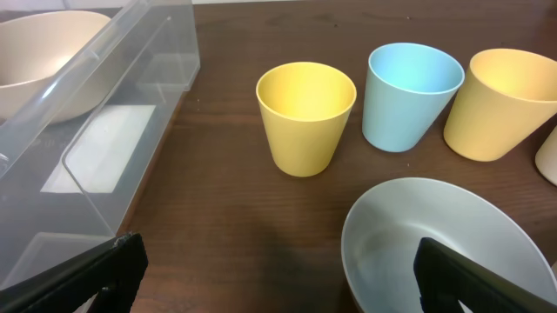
The white bowl at (x=411, y=209) left or right of gripper?
=> right
Does the container at (x=74, y=160) appear to the left of the jaws? (Y/N)
=> Y
do the fingertips overshoot the white bowl at (x=411, y=209) when the gripper goes 60 millimeters forward? (Y/N)
=> N
To get the container at (x=74, y=160) onto the white bowl at (x=411, y=209), is the required image direction down or up?
=> down
